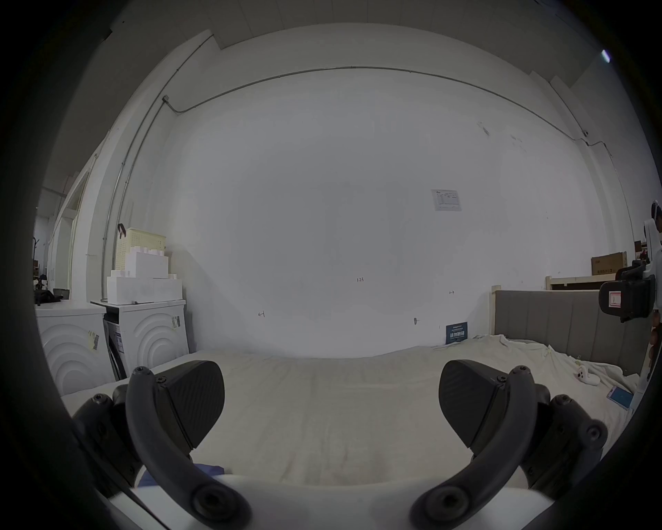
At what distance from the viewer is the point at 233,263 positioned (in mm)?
1240

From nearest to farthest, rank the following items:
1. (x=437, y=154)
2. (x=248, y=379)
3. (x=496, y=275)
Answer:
(x=248, y=379)
(x=496, y=275)
(x=437, y=154)

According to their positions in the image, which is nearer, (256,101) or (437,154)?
(437,154)

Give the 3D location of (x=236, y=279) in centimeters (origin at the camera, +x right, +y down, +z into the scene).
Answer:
(-65.1, 9.4, 122.9)

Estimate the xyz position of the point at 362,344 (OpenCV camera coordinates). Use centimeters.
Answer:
(18.7, 48.6, 112.5)

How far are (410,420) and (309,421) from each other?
1.015 feet

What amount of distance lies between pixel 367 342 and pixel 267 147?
1579 millimetres

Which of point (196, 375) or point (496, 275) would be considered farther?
point (496, 275)

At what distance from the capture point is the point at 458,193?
1169 mm

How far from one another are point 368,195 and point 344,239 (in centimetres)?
33.4

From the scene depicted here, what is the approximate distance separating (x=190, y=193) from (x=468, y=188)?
7.395 ft

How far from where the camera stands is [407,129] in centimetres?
123.7

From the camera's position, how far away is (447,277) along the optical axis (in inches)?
44.46

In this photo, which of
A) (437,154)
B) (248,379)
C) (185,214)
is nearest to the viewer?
(248,379)

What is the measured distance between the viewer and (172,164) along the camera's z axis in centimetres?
138.4

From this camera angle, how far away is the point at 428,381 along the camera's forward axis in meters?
0.643

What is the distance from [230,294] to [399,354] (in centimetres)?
115.6

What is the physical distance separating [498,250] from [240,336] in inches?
77.03

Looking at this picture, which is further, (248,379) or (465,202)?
(465,202)

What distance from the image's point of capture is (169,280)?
105.0cm

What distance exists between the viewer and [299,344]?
1152 mm

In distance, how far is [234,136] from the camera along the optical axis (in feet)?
4.417

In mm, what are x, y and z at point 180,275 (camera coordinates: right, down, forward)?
(-1219, 78, 1268)
